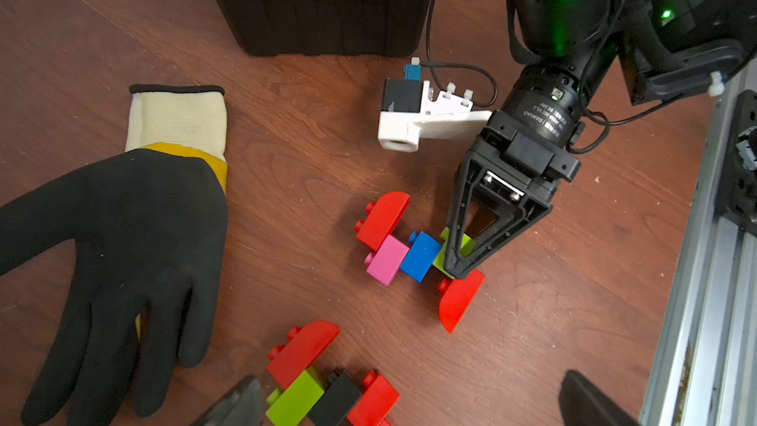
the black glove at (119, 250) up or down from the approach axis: down
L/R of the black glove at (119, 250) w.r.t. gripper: left
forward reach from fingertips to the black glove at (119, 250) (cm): 12.2
